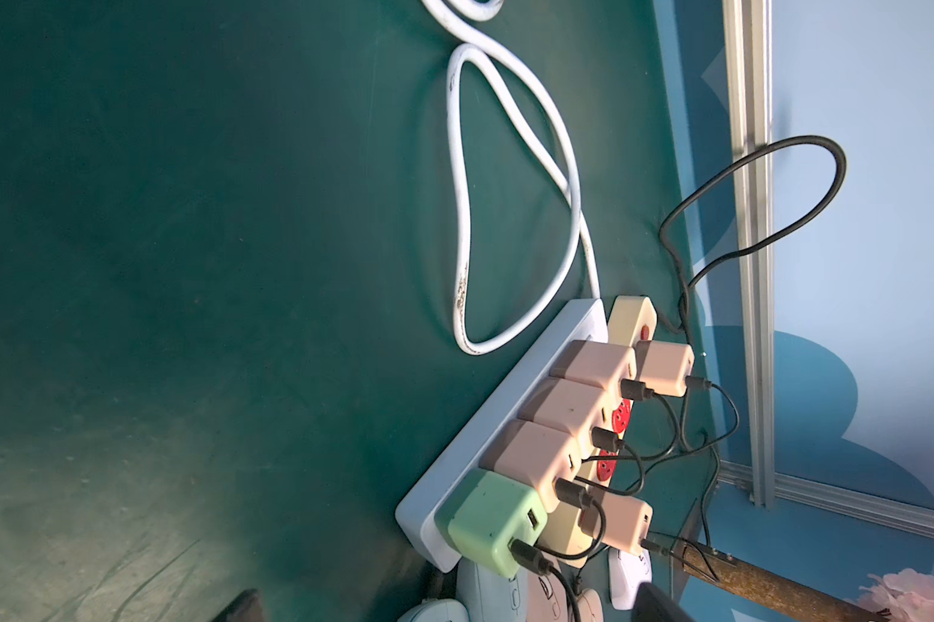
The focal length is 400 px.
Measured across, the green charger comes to 47 mm.
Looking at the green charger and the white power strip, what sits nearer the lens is the green charger.
